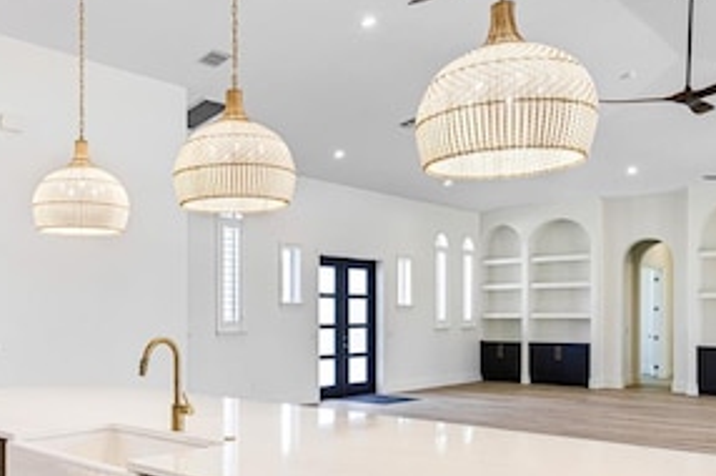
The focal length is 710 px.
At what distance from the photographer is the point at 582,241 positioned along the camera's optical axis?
44.6 ft

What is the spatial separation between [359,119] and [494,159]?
6.30 m

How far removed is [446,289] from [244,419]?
34.9 feet

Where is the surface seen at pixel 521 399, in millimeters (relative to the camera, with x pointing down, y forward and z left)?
(2469, 11230, -2364)

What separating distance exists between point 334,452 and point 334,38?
4.96m

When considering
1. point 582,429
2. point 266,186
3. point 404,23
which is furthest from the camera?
point 582,429

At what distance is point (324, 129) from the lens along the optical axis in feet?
28.4

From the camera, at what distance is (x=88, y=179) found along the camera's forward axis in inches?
131

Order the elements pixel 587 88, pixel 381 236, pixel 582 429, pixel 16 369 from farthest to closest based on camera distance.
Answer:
1. pixel 381 236
2. pixel 582 429
3. pixel 16 369
4. pixel 587 88

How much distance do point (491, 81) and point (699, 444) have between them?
6.67 meters

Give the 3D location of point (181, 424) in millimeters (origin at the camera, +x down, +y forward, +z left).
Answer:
(728, 2661, 689)

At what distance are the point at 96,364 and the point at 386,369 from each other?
6.45 m

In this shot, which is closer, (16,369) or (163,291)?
(16,369)

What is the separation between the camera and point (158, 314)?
6567mm

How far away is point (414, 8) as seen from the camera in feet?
20.6

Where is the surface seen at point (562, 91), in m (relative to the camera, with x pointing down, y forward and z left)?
(-0.33, 1.90, -0.46)

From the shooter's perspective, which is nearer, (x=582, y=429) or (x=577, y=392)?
(x=582, y=429)

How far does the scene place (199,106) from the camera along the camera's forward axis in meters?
7.75

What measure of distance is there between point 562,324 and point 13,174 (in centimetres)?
1053

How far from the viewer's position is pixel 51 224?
337 centimetres

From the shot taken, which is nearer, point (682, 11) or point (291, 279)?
point (682, 11)

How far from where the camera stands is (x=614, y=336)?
13.2 m

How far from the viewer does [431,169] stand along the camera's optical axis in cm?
224
